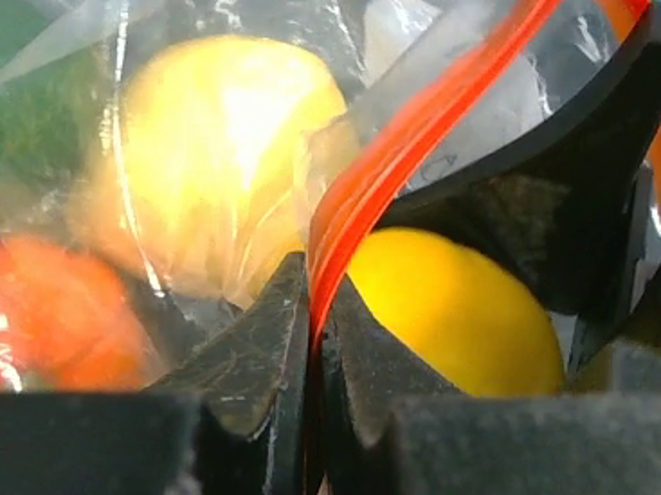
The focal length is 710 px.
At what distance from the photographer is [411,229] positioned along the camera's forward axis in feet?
0.645

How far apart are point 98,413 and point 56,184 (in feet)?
0.590

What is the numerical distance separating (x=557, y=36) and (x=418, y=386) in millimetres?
294

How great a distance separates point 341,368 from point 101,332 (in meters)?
0.126

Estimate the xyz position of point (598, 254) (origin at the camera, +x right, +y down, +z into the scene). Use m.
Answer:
(0.073, 0.002, 0.192)

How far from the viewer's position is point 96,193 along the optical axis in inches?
7.71

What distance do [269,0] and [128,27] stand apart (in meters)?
0.058

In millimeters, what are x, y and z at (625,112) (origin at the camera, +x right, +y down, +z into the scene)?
(68, -31, 161)

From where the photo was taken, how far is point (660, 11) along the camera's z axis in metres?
0.152

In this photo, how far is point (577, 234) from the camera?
189mm

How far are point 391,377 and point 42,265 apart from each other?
138 mm

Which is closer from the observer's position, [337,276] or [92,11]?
[337,276]

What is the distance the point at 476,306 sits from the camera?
0.582 ft

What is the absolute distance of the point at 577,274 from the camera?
0.199 m

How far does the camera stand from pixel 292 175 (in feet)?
0.623

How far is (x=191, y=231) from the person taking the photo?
0.626 ft

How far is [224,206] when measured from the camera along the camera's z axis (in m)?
0.188

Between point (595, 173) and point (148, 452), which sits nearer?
point (148, 452)

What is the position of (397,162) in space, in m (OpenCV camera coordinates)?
(0.011, -0.015, 0.120)

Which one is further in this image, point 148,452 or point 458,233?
point 458,233

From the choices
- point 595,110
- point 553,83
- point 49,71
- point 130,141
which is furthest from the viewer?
point 553,83

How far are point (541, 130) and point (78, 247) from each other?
0.423ft

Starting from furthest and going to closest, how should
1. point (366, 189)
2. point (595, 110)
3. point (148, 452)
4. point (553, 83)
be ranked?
1. point (553, 83)
2. point (595, 110)
3. point (366, 189)
4. point (148, 452)
